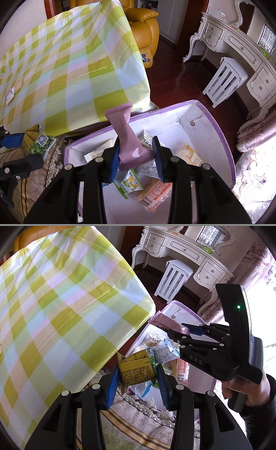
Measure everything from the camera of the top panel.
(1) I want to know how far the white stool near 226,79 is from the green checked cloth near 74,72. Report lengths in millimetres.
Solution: 1102 mm
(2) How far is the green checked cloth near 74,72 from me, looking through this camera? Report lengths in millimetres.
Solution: 210 mm
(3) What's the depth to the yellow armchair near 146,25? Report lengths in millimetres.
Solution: 740 mm
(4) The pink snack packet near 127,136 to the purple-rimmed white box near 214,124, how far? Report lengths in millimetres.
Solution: 205 mm
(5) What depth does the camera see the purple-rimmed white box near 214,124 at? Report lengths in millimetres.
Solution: 195 mm
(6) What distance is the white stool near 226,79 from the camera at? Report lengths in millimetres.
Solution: 688 mm
